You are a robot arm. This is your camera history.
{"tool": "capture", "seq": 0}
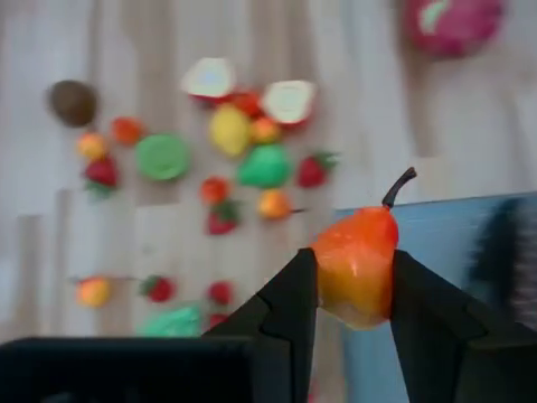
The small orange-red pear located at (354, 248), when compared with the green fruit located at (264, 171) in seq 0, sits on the right.
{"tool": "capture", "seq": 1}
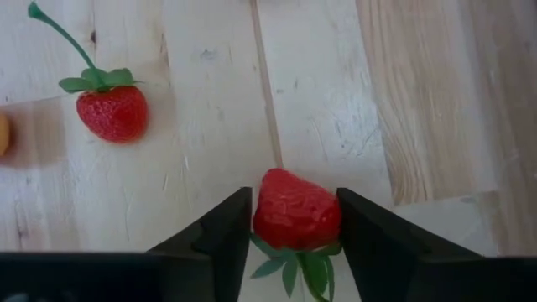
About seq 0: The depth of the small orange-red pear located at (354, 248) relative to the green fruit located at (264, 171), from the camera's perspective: closer.
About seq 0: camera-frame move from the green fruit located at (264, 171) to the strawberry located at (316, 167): 5.4 centimetres to the right, 0.4 centimetres up and 0.5 centimetres back
